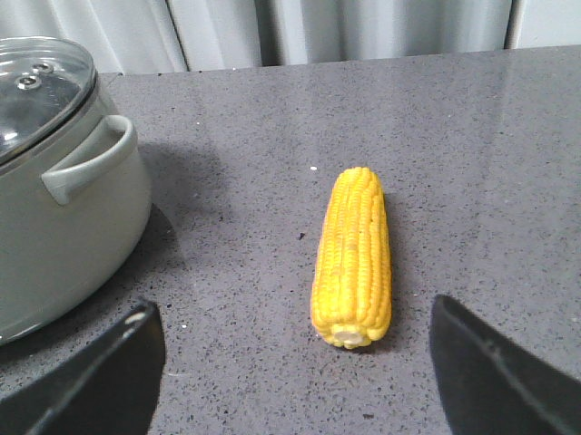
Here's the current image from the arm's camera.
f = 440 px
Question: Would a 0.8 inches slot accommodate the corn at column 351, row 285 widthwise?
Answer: No

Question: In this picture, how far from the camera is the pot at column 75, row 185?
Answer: 11.2 inches

